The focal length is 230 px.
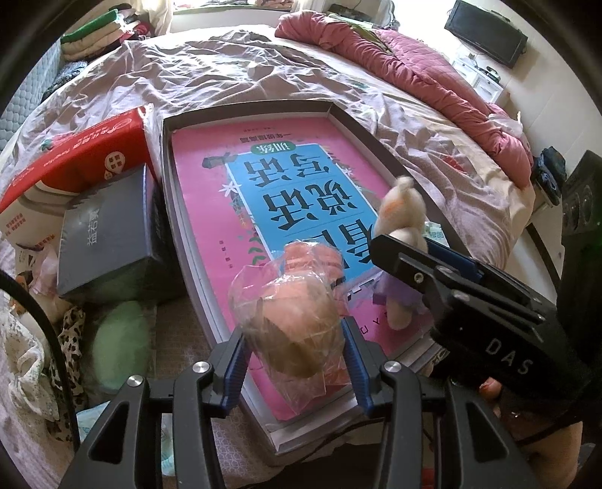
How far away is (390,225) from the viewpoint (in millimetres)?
136

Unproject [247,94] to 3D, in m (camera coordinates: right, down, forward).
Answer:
(-0.074, -0.240, 0.259)

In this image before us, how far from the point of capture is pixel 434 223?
192 millimetres

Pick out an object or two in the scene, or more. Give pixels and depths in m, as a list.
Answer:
- rumpled mauve-sheeted bed (233, 75): 0.344 m
- shallow grey tray (172, 211): 0.136 m

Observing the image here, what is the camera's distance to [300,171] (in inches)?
8.42

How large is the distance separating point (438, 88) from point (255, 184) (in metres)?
0.724

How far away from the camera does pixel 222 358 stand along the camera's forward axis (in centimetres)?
8.3

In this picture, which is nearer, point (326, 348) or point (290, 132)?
point (326, 348)

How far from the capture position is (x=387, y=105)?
351mm

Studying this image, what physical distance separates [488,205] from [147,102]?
0.592 m

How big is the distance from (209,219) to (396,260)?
136 millimetres

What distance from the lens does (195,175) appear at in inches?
7.26

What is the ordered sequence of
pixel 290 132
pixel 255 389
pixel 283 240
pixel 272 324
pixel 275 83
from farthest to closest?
pixel 275 83 → pixel 290 132 → pixel 283 240 → pixel 255 389 → pixel 272 324

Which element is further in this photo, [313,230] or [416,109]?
[416,109]

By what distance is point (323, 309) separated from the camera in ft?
0.311

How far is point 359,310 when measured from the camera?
0.529 ft

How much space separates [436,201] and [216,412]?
10.52 inches

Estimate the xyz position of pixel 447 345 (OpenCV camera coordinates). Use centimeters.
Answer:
(5.2, 2.9, 6.5)
